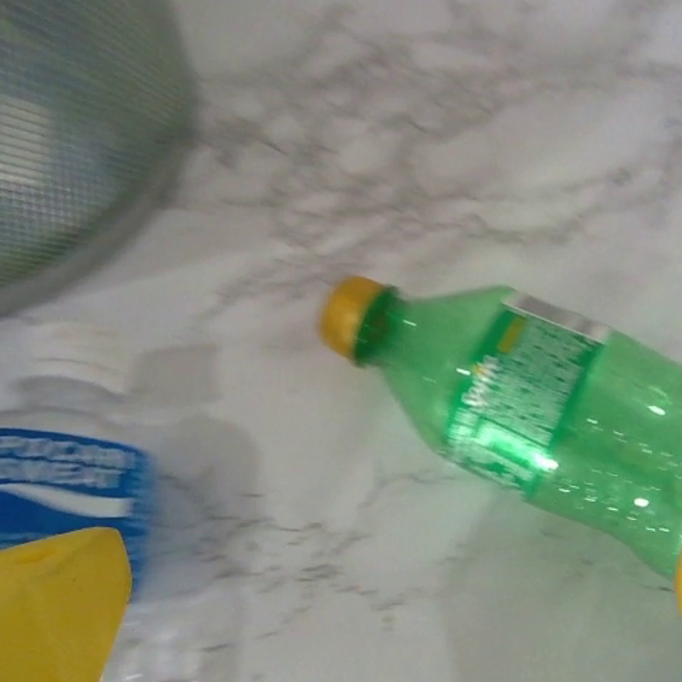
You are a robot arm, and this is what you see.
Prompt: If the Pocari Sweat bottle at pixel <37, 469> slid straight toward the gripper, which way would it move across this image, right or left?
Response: right

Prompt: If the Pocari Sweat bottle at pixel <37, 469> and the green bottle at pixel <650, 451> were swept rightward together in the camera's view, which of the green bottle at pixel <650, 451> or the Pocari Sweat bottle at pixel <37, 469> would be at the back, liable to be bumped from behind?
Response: the Pocari Sweat bottle

